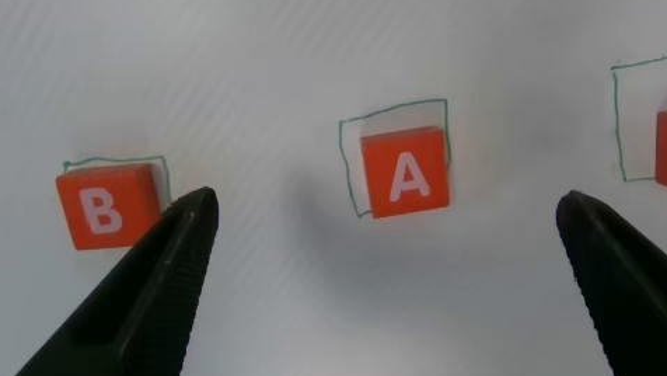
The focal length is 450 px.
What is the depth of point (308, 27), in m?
0.163
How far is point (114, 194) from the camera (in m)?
0.166
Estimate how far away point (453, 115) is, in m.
0.175
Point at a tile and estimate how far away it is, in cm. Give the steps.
Pixel: (408, 176)
Edges: (400, 130), (413, 212)
Apparent size = sqrt((413 - 400)^2 + (212 - 130)^2) = 83 px
Real size ≈ 3.1 cm
Distance = focal length * real size / apparent size = 450 * 3.1 / 83 = 16.8 cm
